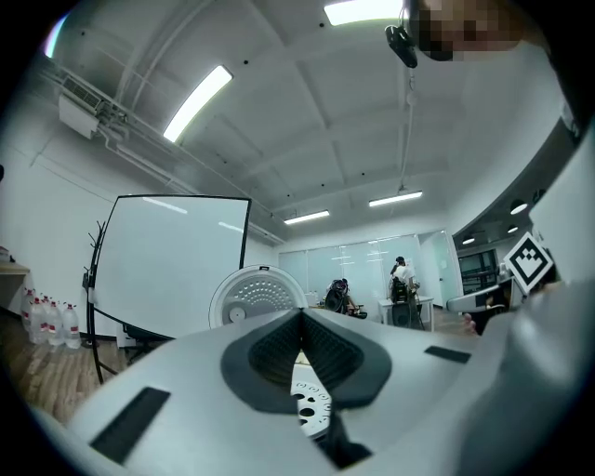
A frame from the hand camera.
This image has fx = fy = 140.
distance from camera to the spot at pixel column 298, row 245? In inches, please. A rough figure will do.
187

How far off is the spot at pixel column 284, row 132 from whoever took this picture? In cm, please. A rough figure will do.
225

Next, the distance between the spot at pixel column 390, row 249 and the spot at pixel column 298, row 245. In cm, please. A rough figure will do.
284

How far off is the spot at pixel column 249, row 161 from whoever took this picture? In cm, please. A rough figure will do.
285

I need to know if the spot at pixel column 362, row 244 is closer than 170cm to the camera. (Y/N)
N

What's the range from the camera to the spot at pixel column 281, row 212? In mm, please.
4568

